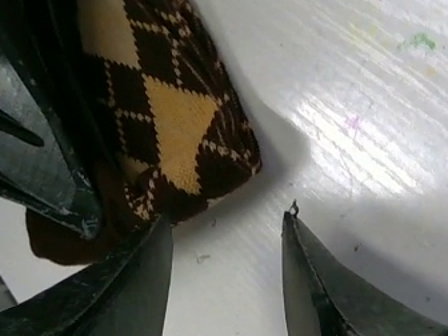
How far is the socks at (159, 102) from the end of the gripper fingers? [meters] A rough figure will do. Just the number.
0.06

